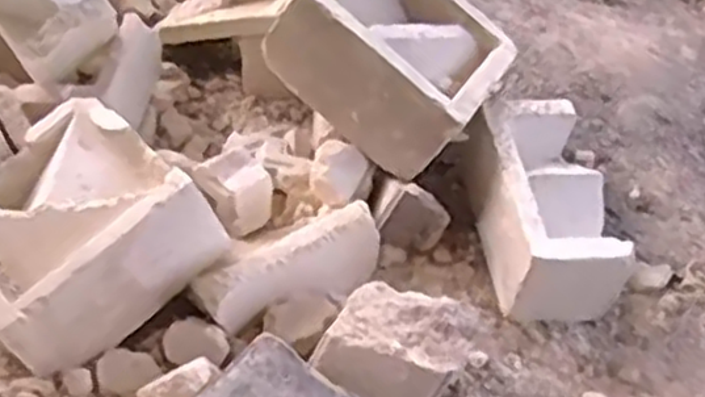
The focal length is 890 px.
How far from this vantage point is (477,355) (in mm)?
806

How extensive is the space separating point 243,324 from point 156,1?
0.492m

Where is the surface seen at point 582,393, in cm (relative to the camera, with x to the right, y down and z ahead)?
(20.2, 17.2, 79.6)

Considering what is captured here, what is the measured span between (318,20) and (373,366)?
31.9cm

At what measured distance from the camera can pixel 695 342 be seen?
0.828 metres

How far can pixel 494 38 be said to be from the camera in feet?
3.098

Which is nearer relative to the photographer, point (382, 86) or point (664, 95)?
point (382, 86)

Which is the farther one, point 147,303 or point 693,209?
point 693,209

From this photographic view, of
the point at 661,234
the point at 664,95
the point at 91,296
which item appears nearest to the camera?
the point at 91,296

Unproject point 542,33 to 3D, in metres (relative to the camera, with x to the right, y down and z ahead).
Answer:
(0.233, -0.202, 1.101)

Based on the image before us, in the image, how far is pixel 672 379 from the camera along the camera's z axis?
2.639 feet

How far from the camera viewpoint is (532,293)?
856mm

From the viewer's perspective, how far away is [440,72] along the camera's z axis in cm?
87.6

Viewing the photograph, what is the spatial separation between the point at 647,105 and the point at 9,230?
700mm

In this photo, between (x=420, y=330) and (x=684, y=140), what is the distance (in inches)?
18.41

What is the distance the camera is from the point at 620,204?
93.5 centimetres

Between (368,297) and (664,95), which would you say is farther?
(664,95)

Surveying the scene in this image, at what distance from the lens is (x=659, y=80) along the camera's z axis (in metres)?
1.058

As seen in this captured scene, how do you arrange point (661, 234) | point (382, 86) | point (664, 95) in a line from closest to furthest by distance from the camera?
point (382, 86) → point (661, 234) → point (664, 95)

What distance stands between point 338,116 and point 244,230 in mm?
144

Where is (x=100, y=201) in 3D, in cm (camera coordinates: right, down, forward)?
(-21.4, 0.3, 74.7)

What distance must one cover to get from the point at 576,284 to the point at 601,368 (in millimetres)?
88

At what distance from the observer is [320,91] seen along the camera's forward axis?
857 millimetres
